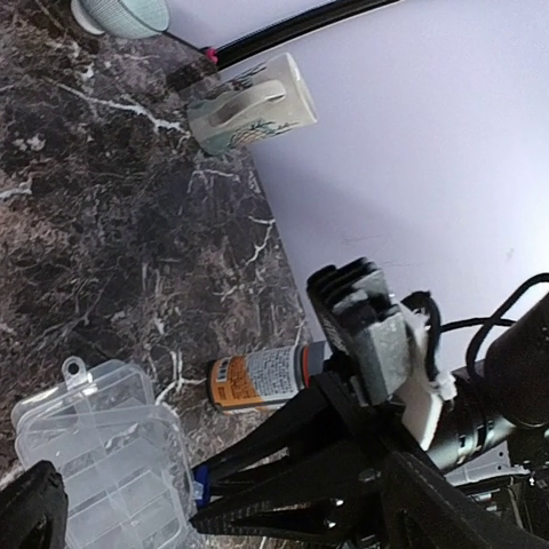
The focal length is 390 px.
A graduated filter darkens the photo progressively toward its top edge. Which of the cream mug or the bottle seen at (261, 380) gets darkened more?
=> the cream mug
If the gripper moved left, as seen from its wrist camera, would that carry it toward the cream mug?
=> no
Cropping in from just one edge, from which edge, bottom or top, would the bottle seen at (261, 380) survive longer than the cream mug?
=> top
